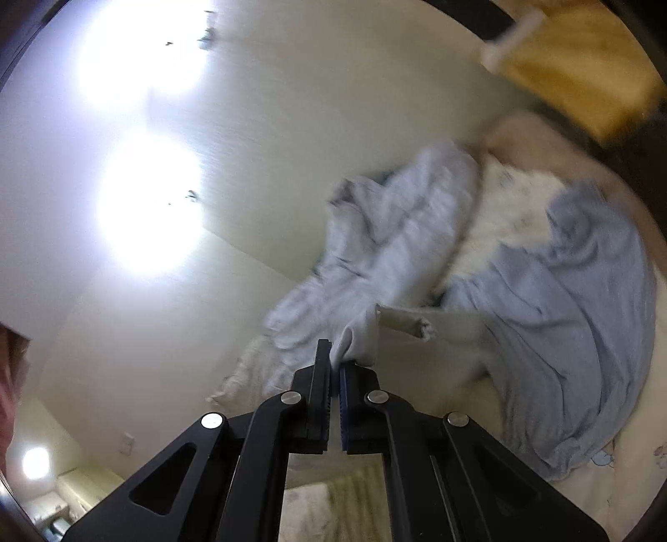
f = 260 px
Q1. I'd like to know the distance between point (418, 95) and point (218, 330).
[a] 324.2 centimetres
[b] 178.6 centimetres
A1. [b] 178.6 centimetres

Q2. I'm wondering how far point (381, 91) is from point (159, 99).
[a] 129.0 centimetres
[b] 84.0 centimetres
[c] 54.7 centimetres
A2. [a] 129.0 centimetres

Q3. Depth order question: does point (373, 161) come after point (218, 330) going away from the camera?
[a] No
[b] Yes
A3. [a] No

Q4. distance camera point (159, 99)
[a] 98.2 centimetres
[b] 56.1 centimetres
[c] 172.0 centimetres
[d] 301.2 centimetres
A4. [a] 98.2 centimetres

